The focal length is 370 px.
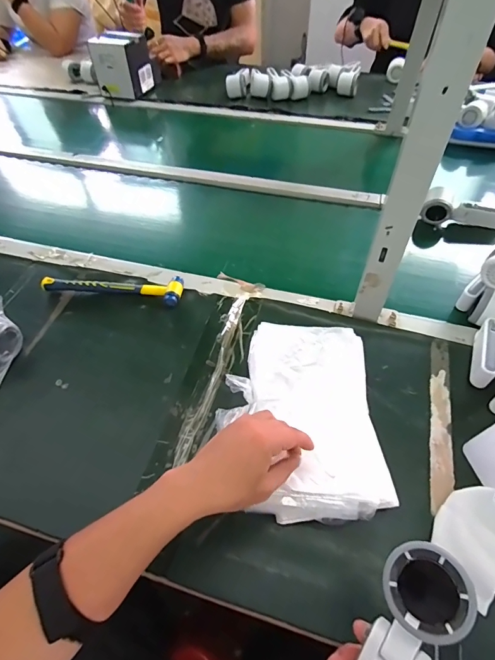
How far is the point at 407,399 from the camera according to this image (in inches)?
19.99

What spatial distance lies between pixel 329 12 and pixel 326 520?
8.187 ft

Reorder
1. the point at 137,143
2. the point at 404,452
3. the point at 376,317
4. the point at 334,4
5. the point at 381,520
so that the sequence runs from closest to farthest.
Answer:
the point at 381,520, the point at 404,452, the point at 376,317, the point at 137,143, the point at 334,4

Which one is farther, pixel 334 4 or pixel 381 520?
pixel 334 4

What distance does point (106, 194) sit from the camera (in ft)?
6.938

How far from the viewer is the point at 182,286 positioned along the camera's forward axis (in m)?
0.643

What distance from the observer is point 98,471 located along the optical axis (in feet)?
1.554

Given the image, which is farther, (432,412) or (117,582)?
(432,412)

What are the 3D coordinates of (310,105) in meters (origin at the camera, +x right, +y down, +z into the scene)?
(0.202, -0.721, 1.189)

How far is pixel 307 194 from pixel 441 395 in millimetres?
534

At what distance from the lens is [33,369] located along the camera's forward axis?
0.568 meters

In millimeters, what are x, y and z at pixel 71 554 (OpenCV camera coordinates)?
(-147, 188, 309)

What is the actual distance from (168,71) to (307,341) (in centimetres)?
123.7

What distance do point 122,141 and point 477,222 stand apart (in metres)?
1.180

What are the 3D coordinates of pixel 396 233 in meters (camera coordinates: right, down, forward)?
(0.185, -0.120, 0.458)

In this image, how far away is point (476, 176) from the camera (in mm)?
1025

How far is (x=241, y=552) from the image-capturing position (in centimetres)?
40.7

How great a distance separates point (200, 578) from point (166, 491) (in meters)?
0.134

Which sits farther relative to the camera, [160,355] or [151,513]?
[160,355]

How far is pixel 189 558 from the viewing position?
0.403m

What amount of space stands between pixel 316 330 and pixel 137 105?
3.446ft

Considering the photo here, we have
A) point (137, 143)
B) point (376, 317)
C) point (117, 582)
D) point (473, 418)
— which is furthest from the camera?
point (137, 143)

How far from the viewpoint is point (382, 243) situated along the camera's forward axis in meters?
0.474
